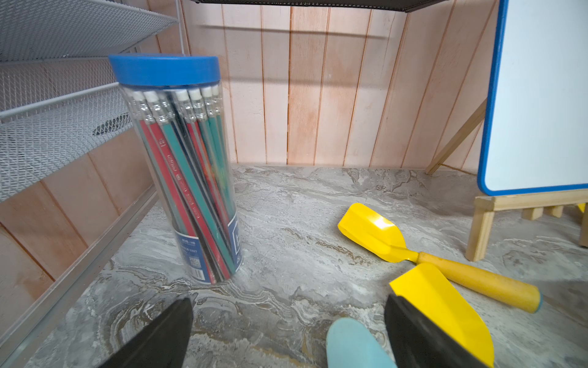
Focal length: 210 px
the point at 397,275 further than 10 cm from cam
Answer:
Yes.
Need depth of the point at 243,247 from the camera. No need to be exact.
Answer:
27 cm.
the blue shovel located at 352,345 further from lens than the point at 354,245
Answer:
No.
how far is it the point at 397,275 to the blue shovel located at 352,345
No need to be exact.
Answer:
11 cm.
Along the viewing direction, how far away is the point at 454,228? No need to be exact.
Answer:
31 cm.
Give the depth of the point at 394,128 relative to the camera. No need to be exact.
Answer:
45 cm.
